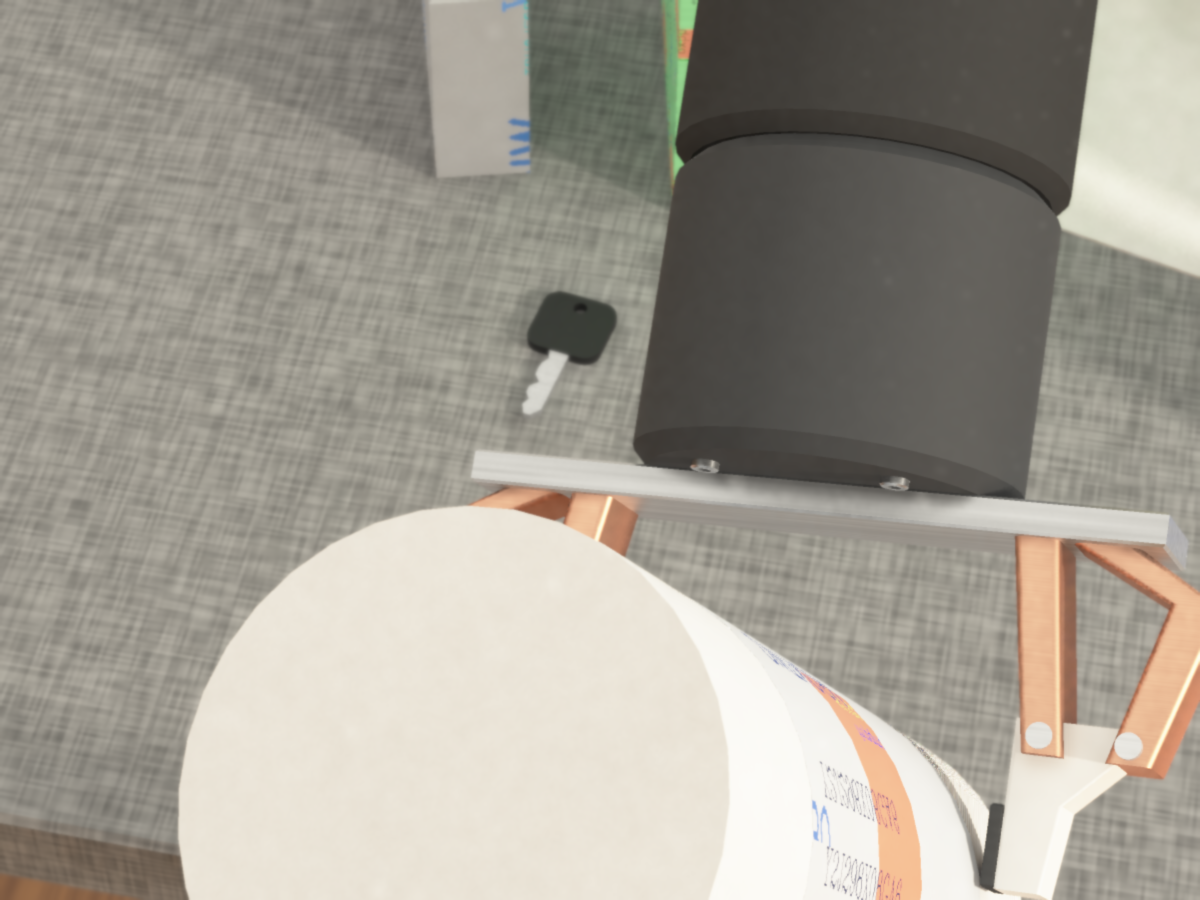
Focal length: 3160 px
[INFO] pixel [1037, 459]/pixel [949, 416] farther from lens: pixel [1037, 459]
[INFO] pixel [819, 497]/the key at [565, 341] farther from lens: the key at [565, 341]
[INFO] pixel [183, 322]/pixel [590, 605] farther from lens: pixel [183, 322]
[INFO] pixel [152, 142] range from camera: 0.946m
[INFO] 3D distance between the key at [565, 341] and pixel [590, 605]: 0.490m
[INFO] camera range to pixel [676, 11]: 0.888m
